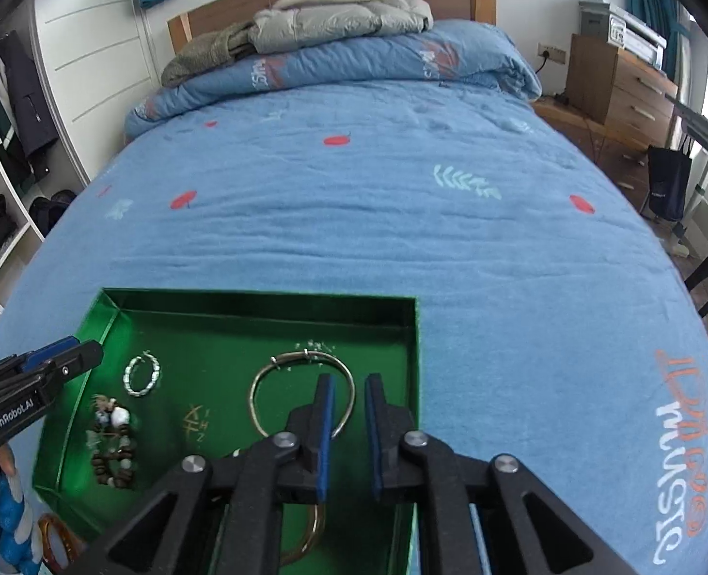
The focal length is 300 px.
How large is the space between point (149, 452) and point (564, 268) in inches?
15.54

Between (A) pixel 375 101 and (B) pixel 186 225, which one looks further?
(A) pixel 375 101

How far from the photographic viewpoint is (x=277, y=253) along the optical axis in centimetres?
27.9

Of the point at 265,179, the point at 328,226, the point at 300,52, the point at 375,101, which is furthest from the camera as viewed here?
the point at 300,52

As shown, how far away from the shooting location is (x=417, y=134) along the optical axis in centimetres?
45.3

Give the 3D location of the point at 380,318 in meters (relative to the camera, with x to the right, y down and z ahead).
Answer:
(0.018, 0.021, 0.203)

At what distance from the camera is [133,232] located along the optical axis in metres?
0.34

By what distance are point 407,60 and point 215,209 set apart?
799mm

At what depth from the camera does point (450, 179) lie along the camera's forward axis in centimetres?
35.2

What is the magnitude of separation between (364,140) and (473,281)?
319mm

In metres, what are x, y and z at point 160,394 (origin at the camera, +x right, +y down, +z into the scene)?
(-0.150, 0.081, 0.184)

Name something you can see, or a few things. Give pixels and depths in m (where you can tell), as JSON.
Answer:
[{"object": "tray", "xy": [257, 297], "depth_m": 0.204}, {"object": "amber bangle", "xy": [58, 544]}]

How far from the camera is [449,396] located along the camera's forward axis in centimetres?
17.8

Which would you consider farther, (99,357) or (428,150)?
(428,150)

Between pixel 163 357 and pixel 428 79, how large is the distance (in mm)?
996

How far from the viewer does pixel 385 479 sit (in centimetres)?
6.0

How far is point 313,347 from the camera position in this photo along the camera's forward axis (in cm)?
20.4

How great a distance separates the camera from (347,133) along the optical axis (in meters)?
0.47
